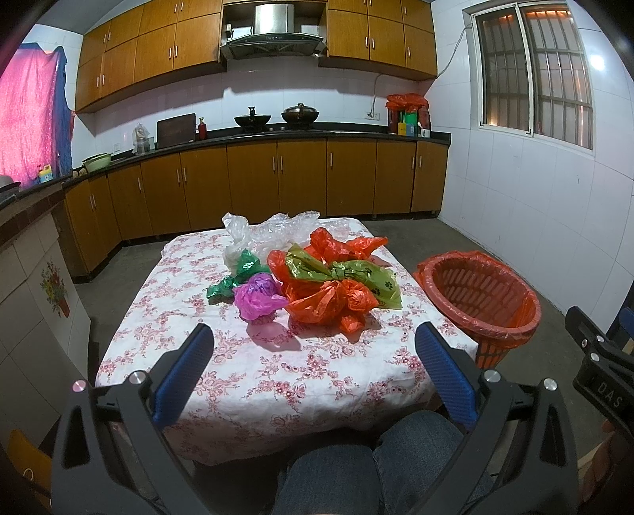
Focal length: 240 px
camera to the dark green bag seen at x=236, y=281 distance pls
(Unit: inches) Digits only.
15.9
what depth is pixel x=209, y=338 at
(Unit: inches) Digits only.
4.1
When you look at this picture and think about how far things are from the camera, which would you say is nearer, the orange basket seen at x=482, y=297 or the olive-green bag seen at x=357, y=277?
olive-green bag
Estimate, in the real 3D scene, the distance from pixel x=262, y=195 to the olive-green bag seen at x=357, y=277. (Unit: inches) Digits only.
62.7
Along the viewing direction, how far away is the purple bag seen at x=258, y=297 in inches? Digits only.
12.4
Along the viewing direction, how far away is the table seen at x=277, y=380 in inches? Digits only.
10.2
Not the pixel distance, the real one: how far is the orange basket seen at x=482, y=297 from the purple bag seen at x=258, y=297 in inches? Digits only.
21.6
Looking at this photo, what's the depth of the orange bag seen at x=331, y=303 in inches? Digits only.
12.4
